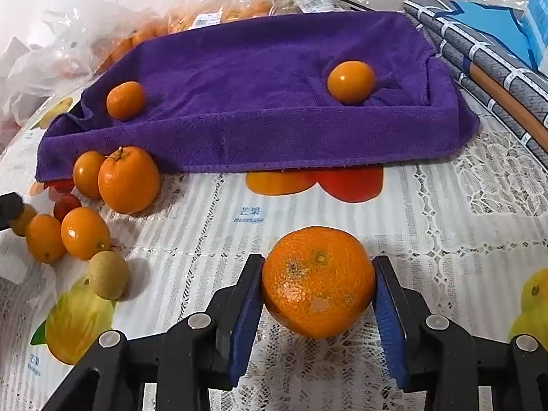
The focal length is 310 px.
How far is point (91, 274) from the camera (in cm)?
12.2
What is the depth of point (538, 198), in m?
0.155
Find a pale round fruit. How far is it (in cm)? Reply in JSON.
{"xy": [108, 274], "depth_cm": 12.5}
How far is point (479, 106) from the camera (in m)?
0.224
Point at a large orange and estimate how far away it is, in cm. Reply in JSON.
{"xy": [319, 281], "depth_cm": 9.5}
